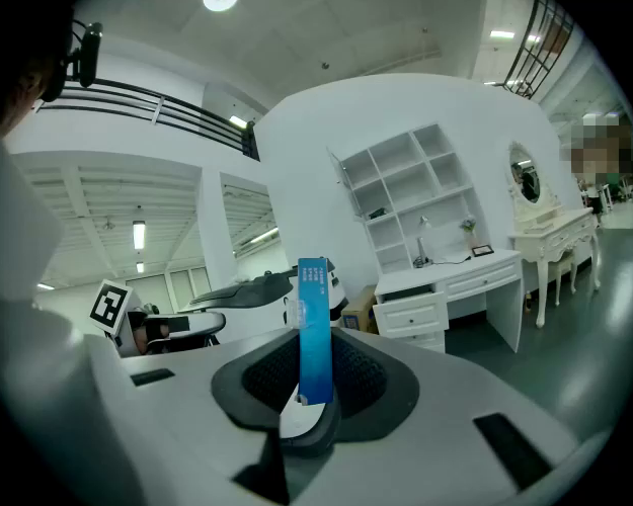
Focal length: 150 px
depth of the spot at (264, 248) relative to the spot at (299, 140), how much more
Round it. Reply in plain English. Estimated 10 feet.
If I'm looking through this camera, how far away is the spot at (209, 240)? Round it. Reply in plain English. It's roughly 4 feet from the lens.
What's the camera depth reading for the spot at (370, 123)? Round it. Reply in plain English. About 4 feet from the camera.
